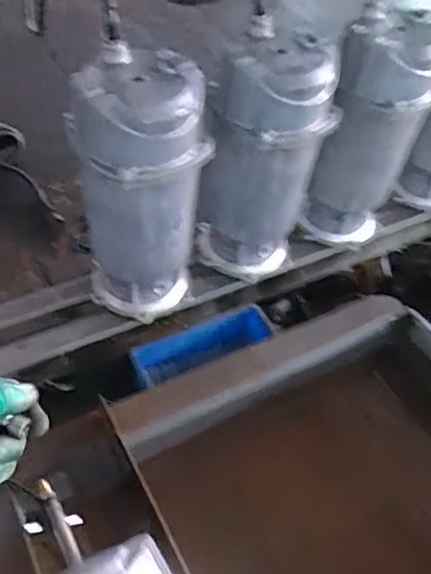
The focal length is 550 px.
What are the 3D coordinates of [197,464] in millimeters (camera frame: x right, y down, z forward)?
(-30, 291, 883)

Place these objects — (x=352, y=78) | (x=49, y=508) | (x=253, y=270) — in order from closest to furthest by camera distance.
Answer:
(x=49, y=508)
(x=352, y=78)
(x=253, y=270)

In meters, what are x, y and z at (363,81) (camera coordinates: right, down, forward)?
(0.176, -0.245, 0.668)

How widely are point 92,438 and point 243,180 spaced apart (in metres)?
0.342

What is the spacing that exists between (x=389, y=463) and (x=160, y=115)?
0.631 metres

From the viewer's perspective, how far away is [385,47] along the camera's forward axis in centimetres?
62.8

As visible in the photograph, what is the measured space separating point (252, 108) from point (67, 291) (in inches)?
13.15

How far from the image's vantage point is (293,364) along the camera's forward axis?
0.697 metres

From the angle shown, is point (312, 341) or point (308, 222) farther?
point (308, 222)

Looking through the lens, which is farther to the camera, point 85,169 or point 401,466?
point 401,466

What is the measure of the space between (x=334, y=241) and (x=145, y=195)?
0.367 m

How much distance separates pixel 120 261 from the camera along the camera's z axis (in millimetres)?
637

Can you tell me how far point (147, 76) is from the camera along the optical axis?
53.2 cm

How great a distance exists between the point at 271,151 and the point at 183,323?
0.879ft

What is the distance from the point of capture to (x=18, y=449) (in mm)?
405

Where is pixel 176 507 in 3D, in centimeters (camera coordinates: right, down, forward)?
(-6.4, 35.7, 86.9)

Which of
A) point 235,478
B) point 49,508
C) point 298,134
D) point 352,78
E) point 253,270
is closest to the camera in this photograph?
point 49,508

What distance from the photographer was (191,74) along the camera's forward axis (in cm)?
52.8

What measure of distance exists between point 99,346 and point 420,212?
573 mm

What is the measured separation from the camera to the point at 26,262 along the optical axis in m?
0.745

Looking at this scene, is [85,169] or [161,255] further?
[161,255]

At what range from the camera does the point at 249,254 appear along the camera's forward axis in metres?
0.768

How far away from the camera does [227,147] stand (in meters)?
0.628
